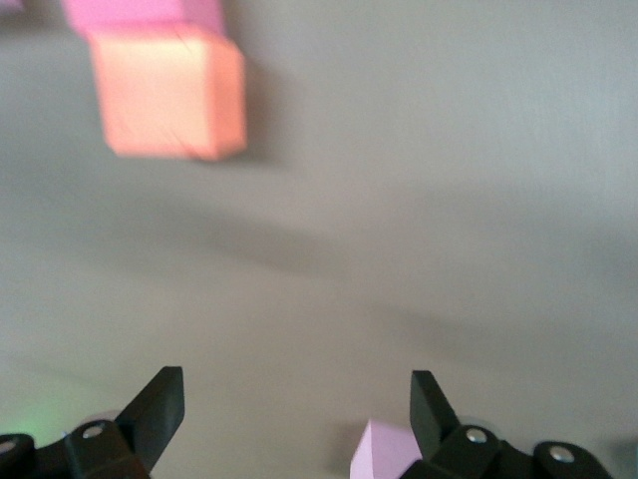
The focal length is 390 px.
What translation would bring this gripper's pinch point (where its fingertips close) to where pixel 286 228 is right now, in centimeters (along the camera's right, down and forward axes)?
(-1.6, -7.4, 12.1)

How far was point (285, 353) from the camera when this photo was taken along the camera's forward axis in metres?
0.32

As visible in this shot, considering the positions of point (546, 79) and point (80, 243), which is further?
point (80, 243)

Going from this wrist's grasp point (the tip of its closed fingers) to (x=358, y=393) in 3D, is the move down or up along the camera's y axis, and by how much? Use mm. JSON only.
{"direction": "down", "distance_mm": 66}

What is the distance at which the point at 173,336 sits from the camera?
331mm

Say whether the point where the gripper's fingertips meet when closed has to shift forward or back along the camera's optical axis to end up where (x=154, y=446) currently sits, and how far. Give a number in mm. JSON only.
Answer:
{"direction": "back", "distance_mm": 40}

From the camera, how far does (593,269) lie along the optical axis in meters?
0.27

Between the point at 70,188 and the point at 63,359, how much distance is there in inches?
6.61

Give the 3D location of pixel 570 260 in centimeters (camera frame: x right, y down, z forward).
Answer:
(17.5, 1.2, 27.0)

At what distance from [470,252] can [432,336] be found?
7.4cm

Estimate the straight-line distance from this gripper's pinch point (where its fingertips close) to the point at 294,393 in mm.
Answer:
187

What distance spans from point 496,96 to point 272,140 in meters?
0.15

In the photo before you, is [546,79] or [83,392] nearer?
[546,79]

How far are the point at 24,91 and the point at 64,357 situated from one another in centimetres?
22.9

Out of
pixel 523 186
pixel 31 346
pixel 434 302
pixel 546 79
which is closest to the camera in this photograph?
pixel 546 79

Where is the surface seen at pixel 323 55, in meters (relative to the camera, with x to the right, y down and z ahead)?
(0.001, -0.119, 0.242)

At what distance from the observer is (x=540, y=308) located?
285 mm

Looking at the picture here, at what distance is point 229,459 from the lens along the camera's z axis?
1.232 feet

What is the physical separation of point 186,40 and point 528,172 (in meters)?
0.22

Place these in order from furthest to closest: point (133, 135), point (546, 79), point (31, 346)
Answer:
point (31, 346)
point (546, 79)
point (133, 135)

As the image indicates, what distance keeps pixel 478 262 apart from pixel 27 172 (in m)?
0.34

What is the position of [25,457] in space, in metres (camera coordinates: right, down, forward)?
(-0.074, 0.053, 0.096)

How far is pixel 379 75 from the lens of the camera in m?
0.24

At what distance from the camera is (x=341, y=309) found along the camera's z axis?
0.997 ft

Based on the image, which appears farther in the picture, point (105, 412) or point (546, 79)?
point (105, 412)

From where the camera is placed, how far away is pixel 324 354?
1.051 feet

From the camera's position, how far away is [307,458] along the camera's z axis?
0.36 metres
